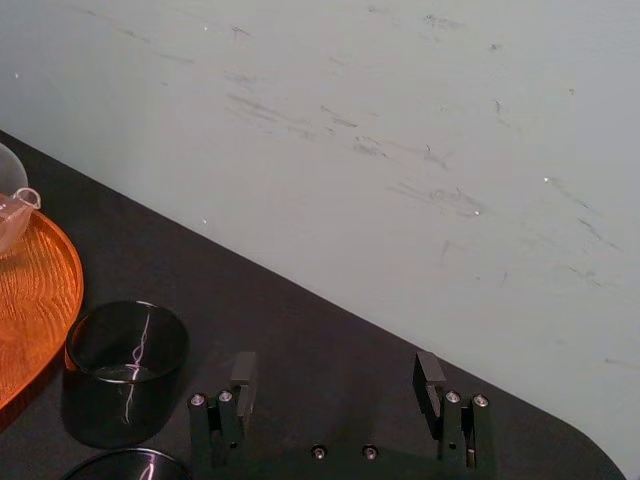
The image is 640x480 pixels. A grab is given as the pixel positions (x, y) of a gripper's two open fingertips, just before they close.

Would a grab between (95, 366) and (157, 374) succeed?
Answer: No

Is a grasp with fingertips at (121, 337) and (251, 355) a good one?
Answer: No

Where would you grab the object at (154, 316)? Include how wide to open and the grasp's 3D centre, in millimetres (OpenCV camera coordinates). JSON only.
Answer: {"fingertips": [[41, 370], [198, 375]], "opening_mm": 87, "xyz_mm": [-119, 78, 238]}

